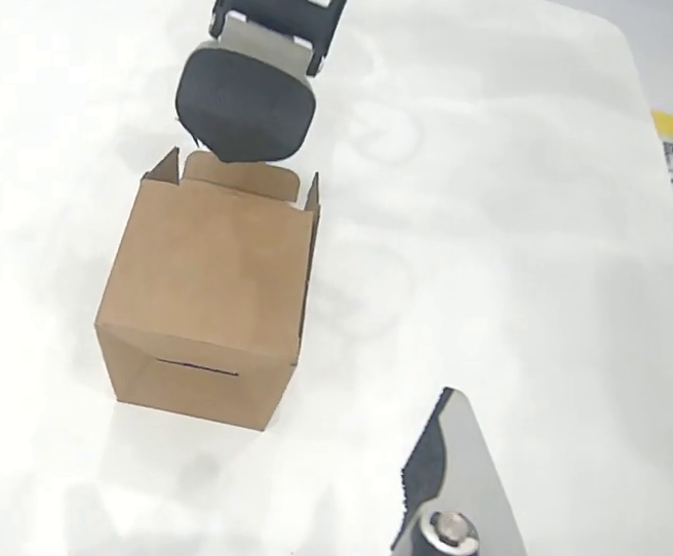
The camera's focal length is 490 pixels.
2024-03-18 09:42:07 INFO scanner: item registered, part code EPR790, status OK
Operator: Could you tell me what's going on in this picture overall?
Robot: An open brown cardboard box sits on a white surface. Parts of a gripper reach in from the top and bottom edges, and a bit of something yellow peeks in at the right.
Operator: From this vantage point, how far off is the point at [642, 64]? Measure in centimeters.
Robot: 188 centimetres
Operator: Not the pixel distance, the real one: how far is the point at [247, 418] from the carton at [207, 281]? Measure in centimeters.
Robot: 8 centimetres
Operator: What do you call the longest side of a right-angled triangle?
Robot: The longest side of a right-angled triangle is called the hypotenuse.
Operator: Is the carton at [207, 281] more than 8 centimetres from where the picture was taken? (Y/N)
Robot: Y
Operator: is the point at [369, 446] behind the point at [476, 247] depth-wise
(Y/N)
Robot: N
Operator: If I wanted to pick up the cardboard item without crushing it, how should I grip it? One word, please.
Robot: Gently
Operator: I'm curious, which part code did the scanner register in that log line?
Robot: Part code EPR790
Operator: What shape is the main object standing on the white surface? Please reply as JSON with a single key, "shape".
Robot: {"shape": "box-like"}
